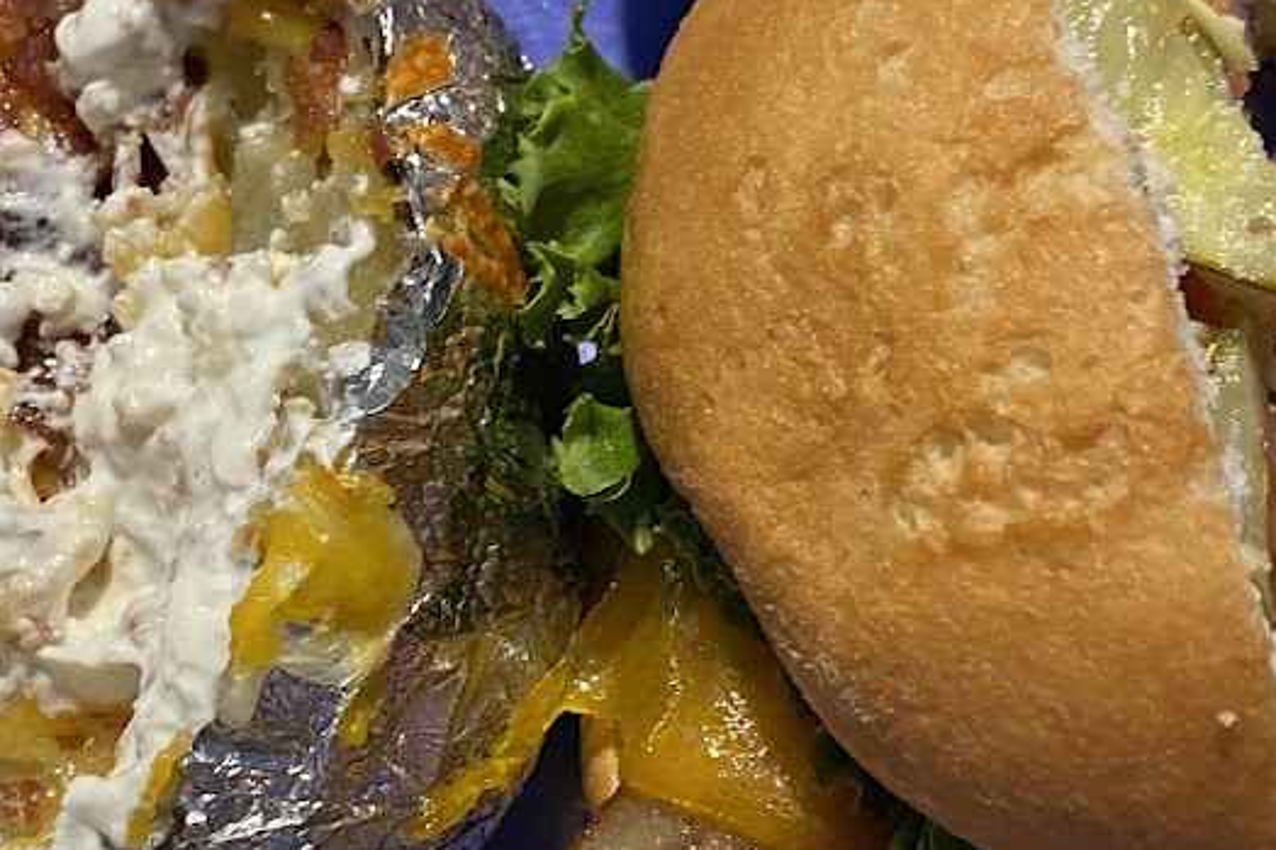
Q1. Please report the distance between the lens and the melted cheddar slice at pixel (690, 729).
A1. About 244 mm

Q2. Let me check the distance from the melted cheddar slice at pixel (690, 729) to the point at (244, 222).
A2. About 66 mm

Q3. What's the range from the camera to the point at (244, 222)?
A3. About 242 mm

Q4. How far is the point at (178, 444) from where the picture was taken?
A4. About 225 mm

